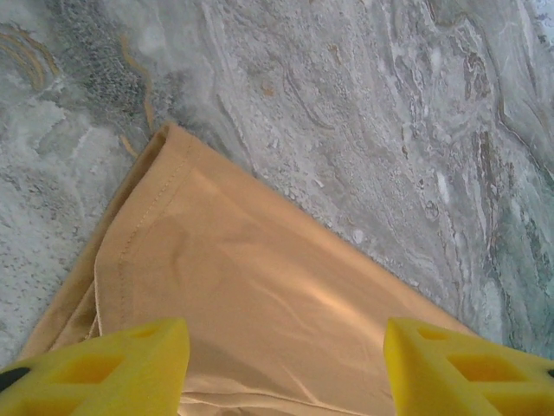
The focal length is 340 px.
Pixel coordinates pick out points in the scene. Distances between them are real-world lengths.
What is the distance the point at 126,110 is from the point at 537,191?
0.479m

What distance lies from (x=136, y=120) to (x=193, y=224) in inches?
2.27

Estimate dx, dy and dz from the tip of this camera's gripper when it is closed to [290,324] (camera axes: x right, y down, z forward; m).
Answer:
(0.005, 0.039, 0.124)

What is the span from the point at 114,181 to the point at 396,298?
0.729 ft

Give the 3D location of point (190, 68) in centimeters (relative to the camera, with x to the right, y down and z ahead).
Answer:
(-4.6, -7.1, 17.2)

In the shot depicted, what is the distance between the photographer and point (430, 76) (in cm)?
28.6

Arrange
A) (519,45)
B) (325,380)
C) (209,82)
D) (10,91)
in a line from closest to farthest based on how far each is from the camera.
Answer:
(10,91)
(209,82)
(325,380)
(519,45)

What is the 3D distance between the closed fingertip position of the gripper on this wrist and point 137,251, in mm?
99

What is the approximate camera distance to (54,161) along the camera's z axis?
142mm

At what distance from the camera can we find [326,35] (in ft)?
0.723

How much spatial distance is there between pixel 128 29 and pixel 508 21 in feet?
1.284

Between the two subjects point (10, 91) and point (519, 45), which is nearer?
point (10, 91)

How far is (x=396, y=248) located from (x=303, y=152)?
119 mm

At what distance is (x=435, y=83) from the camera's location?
0.290 m

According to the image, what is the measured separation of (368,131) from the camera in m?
0.246

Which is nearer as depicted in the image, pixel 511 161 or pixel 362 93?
pixel 362 93

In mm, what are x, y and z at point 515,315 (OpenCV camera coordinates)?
(284, 129, 407)

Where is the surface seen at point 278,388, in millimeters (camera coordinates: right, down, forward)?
(-2, 113, 213)

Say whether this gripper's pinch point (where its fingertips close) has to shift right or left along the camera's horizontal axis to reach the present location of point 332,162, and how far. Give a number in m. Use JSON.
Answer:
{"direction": "right", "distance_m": 0.033}

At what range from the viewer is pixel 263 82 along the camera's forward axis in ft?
0.643

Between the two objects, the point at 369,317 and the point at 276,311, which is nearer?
the point at 276,311

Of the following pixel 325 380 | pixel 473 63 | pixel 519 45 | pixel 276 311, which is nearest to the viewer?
pixel 276 311

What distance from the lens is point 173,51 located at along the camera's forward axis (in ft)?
0.547

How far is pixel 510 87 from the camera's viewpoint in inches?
14.52

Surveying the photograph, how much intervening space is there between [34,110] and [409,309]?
0.282 meters

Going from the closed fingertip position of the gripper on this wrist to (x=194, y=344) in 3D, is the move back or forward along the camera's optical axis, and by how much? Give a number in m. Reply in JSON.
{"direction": "forward", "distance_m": 0.087}

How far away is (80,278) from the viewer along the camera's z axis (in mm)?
148
